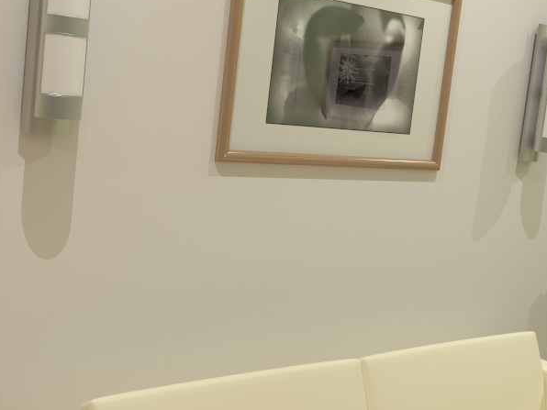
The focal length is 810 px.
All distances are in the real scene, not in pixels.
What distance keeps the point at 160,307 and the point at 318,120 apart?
0.81m

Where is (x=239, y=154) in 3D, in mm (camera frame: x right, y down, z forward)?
(-108, -161, 2604)

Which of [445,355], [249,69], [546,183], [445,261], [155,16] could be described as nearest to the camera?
[155,16]

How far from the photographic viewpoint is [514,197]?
11.3ft

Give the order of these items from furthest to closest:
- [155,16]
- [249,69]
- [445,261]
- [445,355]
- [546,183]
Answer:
[546,183]
[445,261]
[445,355]
[249,69]
[155,16]

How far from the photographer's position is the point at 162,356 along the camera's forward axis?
2.62 metres

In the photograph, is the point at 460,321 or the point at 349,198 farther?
the point at 460,321

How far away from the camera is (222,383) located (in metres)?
2.37

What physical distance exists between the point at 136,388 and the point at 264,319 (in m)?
0.49

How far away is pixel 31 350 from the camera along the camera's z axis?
7.80 ft

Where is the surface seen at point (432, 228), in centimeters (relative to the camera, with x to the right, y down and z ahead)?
(63, 10, 320)

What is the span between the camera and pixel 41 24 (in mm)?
2115

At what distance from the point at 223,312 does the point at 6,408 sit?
71 centimetres

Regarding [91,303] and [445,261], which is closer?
[91,303]

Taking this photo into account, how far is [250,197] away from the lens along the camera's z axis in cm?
269

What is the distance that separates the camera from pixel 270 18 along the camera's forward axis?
260 centimetres

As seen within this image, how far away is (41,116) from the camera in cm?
214

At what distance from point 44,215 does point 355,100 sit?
1.14 meters

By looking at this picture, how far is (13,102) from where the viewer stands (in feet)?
7.27

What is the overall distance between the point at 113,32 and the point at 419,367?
1494 millimetres

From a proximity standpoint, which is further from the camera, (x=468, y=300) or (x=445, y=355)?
(x=468, y=300)

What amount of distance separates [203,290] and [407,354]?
2.43 ft

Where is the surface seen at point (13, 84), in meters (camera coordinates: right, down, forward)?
(-0.68, -0.32, 2.21)
